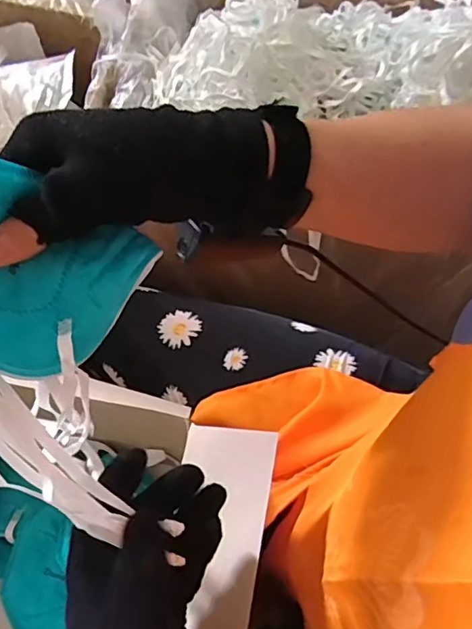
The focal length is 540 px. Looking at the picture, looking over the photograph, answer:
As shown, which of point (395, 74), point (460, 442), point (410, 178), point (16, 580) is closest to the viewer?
point (460, 442)

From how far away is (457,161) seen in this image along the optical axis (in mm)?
332

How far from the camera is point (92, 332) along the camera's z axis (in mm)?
255

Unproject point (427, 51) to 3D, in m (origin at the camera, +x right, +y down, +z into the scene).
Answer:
(0.190, -0.268, 0.597)

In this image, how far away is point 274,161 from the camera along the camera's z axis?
0.948 feet

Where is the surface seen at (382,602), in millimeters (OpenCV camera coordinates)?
(72, 147, 279)

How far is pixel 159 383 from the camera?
0.551 m

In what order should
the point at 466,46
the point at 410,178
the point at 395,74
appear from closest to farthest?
the point at 410,178 < the point at 466,46 < the point at 395,74

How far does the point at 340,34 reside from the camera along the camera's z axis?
70.3 centimetres

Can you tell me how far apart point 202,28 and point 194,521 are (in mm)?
574

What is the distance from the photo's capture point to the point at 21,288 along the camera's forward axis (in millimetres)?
259

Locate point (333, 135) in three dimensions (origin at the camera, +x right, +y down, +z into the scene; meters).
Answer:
(0.051, -0.097, 0.307)

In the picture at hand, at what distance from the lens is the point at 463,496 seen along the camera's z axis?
0.886 ft

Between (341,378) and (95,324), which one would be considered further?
(341,378)

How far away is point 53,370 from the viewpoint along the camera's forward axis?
253 mm

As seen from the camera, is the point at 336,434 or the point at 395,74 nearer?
the point at 336,434

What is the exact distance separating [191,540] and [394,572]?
110mm

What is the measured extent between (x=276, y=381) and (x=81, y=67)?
524mm

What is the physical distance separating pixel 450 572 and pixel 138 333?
0.375 meters

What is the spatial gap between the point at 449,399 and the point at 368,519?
0.087 m

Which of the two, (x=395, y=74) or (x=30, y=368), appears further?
(x=395, y=74)

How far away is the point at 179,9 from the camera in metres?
0.742

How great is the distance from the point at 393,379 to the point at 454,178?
249mm
